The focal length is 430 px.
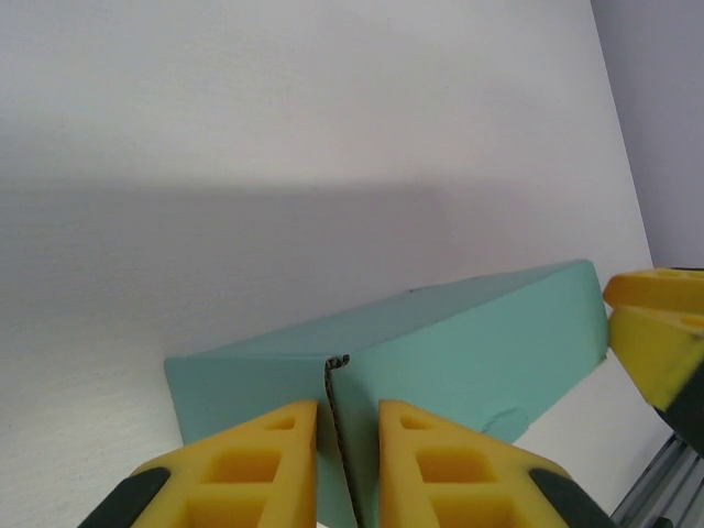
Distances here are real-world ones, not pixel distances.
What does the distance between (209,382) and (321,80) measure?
0.578 ft

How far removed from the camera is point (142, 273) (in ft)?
0.527

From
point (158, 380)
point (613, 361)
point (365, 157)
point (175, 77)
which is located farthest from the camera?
point (613, 361)

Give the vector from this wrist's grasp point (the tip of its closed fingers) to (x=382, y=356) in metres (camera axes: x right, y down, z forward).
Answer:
(0.006, -0.014, 0.002)

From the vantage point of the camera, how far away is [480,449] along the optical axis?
2.76 inches

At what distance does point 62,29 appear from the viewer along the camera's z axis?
0.511ft

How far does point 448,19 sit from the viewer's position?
33.7 centimetres

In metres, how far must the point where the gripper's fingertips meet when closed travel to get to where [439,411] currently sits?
0.025

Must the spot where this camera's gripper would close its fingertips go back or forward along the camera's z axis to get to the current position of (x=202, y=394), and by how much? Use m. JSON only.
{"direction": "forward", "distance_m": 0.041}

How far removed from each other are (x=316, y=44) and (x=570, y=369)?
205mm

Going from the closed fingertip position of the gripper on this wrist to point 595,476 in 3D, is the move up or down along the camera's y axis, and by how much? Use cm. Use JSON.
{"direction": "down", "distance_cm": 14.9}

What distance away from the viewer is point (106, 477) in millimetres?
142

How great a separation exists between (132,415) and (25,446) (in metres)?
0.030

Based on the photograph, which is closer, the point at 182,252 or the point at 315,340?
the point at 315,340

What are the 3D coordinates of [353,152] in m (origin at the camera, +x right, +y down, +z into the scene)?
(0.003, -0.063, 0.245)

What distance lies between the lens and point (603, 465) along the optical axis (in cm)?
38.1

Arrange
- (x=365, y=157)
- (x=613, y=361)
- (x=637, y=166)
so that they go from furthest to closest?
(x=637, y=166), (x=613, y=361), (x=365, y=157)

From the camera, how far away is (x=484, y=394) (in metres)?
0.120

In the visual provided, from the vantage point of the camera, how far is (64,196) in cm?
14.8

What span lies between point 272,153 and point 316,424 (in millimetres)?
153

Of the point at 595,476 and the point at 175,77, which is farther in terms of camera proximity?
the point at 595,476

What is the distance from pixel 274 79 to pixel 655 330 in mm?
201

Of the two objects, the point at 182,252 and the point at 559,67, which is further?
the point at 559,67

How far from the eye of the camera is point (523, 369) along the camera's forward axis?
0.445 ft

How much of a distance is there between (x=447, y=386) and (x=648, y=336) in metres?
0.105

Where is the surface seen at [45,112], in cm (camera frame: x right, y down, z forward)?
(-10.5, -5.2, 14.8)

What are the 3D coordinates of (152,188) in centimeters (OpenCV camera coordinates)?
(-7.7, -2.9, 16.8)
